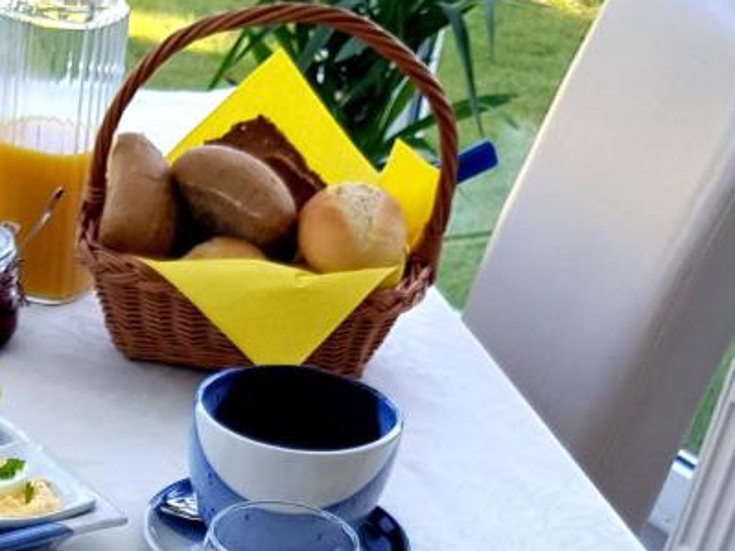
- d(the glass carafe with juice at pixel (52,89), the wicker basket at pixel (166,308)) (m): 0.2
